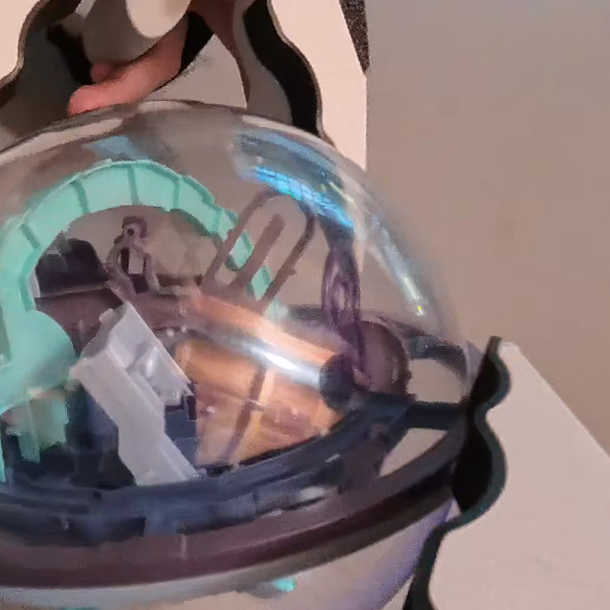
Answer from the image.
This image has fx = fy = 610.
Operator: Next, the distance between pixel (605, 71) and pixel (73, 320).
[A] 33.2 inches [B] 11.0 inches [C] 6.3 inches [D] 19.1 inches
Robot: D
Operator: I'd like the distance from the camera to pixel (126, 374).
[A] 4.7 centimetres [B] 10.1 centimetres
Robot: B
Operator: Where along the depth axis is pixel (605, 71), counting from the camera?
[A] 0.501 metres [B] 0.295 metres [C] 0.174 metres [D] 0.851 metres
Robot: A
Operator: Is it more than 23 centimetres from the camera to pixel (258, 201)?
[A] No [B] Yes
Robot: A
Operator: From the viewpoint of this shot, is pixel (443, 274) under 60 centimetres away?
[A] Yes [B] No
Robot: A
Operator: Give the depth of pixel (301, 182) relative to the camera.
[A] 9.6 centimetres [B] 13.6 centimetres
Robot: B
